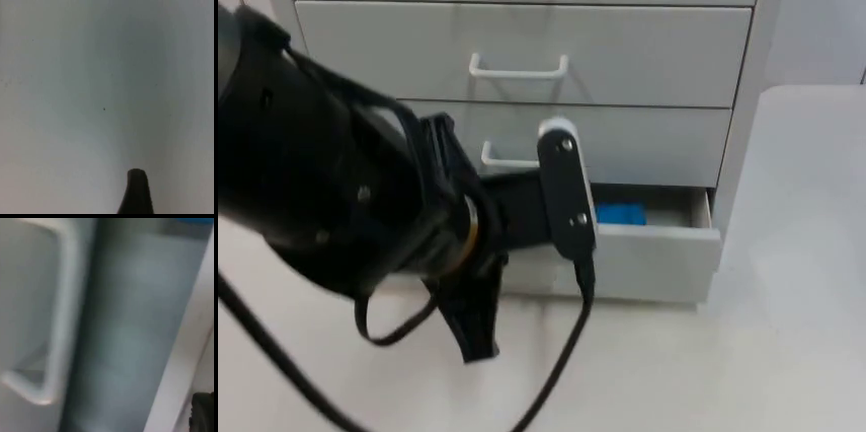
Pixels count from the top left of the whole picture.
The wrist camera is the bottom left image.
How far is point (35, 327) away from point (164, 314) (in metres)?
0.09

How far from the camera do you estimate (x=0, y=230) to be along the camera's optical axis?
4.04 inches

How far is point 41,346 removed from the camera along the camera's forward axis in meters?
0.13

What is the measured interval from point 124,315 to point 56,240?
0.09m

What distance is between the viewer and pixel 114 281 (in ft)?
0.68

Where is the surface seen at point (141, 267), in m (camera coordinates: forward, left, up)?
(0.194, -0.022, 0.037)

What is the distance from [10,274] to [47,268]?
1.7 centimetres

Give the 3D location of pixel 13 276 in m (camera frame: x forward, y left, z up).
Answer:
(0.110, 0.035, 0.018)

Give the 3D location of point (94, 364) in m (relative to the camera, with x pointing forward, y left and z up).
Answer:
(0.227, 0.010, -0.031)

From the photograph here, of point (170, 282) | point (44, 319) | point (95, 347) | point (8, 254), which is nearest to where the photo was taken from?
point (8, 254)

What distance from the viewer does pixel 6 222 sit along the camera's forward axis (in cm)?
10.4

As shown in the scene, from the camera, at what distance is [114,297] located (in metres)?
0.21

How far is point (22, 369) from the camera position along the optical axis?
0.409 feet

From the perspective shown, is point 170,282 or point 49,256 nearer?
point 49,256

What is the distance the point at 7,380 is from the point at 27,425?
0.102ft

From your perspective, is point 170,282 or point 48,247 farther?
point 170,282

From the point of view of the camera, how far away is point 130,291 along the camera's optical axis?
0.20 m

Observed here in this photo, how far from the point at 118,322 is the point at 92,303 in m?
0.03

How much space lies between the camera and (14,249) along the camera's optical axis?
0.352ft

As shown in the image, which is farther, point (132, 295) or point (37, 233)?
point (132, 295)

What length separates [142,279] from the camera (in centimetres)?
19.4

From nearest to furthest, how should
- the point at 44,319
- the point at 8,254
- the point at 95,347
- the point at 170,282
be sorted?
the point at 8,254 → the point at 44,319 → the point at 170,282 → the point at 95,347
